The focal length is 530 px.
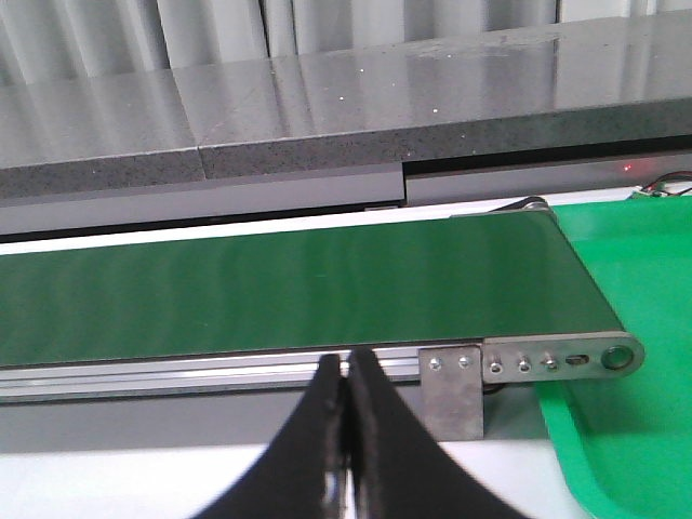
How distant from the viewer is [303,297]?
343mm

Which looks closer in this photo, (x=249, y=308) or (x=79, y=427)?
(x=249, y=308)

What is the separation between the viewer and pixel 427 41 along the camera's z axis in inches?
41.10

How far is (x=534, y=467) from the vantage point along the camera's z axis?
0.965 feet

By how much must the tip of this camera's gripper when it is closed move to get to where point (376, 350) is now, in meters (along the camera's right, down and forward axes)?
(0.016, 0.025, 0.176)

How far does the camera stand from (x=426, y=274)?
351 millimetres

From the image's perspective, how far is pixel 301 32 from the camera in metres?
1.095

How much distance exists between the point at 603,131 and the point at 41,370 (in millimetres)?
534

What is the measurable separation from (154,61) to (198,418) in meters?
0.988

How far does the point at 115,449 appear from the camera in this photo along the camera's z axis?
343 mm

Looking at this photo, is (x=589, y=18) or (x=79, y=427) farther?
(x=589, y=18)

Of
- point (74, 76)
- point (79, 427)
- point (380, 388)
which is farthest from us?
point (74, 76)

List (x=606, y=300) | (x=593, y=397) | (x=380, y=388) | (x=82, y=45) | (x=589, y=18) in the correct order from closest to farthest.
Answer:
1. (x=380, y=388)
2. (x=606, y=300)
3. (x=593, y=397)
4. (x=589, y=18)
5. (x=82, y=45)

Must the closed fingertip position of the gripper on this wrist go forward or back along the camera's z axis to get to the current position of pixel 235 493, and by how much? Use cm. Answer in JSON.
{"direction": "back", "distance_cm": 5.0}

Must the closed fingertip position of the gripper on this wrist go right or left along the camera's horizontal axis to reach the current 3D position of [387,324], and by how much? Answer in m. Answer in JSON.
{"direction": "right", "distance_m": 0.023}

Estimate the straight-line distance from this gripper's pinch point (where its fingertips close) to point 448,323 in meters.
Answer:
0.193

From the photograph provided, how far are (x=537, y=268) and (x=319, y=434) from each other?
290 millimetres

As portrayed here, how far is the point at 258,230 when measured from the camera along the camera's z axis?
602mm

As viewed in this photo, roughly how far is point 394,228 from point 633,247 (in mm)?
222

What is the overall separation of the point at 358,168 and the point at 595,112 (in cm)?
24.6

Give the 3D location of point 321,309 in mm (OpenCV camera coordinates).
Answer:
(-13, 39, 329)

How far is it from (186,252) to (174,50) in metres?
0.865

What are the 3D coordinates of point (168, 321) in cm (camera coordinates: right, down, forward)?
(-11.0, 4.7, 33.7)

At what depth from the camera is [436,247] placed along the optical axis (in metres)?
0.379

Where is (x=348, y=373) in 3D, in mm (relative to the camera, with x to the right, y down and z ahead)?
(1, 24, 102)

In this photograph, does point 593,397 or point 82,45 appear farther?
point 82,45

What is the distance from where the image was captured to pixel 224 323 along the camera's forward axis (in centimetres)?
32.8
